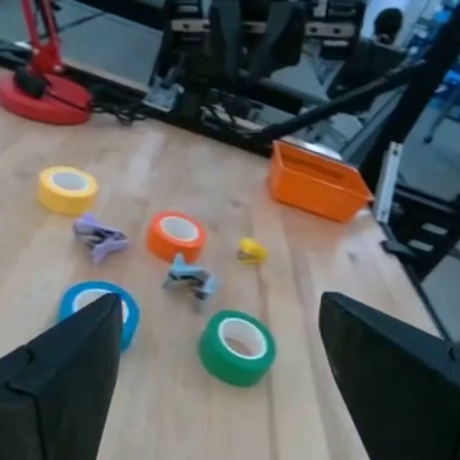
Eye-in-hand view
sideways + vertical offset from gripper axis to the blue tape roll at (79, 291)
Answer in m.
In the end effector's frame, pointing the fingers straight at the blue tape roll at (79, 291) calls for a shift of 0.092 meters to the left and 0.101 meters down.
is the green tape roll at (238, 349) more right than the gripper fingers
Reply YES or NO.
YES
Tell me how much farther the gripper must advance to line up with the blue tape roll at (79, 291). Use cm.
Estimated 19.9 centimeters.
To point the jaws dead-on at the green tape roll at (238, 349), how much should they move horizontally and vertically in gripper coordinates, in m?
Move 0.037 meters to the right and 0.152 meters down.
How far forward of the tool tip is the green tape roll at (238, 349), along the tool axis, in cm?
Estimated 19.4 centimeters.
